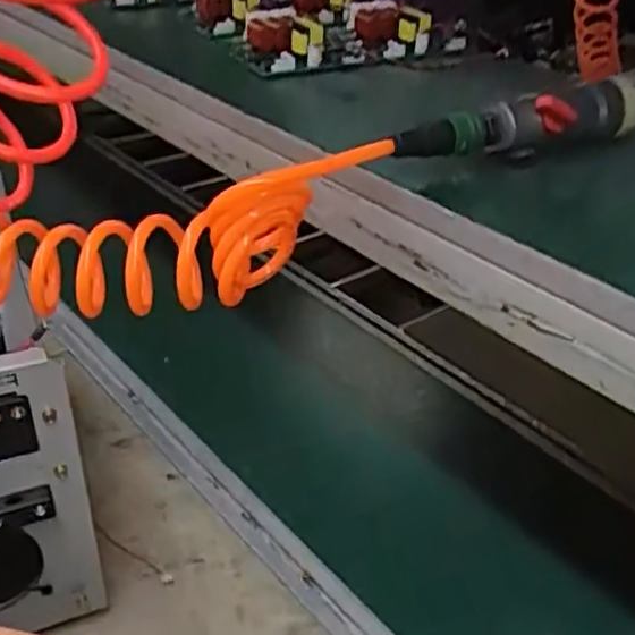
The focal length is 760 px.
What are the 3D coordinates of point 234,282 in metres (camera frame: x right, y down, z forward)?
(-0.050, -0.021, 0.456)

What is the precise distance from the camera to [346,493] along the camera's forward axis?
846 millimetres

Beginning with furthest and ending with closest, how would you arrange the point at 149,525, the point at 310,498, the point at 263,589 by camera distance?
the point at 310,498 → the point at 149,525 → the point at 263,589

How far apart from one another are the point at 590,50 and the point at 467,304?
88.1 centimetres

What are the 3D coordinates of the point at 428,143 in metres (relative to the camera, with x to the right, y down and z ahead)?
(0.066, -0.104, 0.457)

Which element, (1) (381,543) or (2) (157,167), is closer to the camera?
(1) (381,543)

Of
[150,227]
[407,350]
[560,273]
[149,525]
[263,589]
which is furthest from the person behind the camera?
[407,350]

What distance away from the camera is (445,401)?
0.96m

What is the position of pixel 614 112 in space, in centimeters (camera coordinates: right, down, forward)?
(20.1, -13.9, 51.8)

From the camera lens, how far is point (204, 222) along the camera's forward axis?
0.44 meters

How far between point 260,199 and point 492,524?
55.6 cm

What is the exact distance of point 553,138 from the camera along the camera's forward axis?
0.48 metres

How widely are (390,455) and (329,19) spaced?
47.1 cm

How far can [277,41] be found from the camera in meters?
0.69

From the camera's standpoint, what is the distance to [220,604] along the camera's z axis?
2.212 ft

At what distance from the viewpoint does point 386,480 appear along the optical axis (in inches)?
32.99

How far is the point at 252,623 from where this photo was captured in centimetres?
65.7

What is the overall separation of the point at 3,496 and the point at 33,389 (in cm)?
8.9

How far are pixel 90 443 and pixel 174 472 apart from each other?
0.10 meters

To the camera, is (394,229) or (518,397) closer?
(394,229)

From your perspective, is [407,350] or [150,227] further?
[407,350]

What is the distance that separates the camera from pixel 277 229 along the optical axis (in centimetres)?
46.1

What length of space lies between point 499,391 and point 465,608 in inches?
9.91
